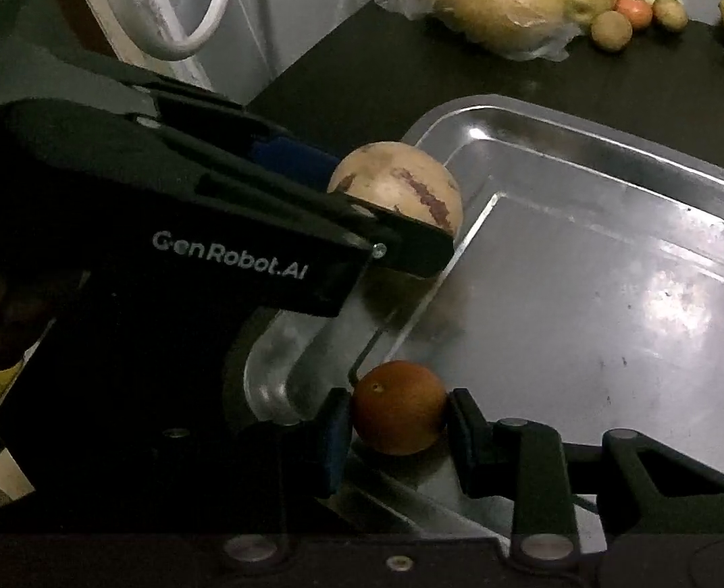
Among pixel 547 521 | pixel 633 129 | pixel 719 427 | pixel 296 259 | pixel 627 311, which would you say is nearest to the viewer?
pixel 547 521

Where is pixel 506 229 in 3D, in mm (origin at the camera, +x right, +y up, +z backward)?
(66, 30, -223)

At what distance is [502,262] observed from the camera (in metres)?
0.214

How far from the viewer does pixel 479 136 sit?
0.256 meters

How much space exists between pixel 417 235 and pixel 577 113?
17.0 cm

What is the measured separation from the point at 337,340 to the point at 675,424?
14.2 cm

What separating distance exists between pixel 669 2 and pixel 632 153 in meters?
0.160

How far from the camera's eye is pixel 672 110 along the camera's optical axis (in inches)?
9.34

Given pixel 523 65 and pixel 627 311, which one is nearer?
pixel 627 311

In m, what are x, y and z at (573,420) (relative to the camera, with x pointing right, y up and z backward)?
(0.077, -0.047, -0.170)

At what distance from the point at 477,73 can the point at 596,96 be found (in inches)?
3.06

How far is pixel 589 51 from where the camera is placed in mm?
280

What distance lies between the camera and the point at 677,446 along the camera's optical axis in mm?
153

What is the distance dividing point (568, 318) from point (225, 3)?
0.485 meters

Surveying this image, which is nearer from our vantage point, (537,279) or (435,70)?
(537,279)

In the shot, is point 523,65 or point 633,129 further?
point 523,65

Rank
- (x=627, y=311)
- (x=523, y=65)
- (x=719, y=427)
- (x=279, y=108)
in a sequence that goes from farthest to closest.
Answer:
(x=279, y=108), (x=523, y=65), (x=627, y=311), (x=719, y=427)

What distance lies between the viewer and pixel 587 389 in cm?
17.5

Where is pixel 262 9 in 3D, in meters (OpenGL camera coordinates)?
(-0.137, 0.370, -0.576)

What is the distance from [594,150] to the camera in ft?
0.720

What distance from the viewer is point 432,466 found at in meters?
0.172

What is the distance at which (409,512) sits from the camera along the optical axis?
156 mm

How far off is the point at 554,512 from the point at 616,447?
27 mm
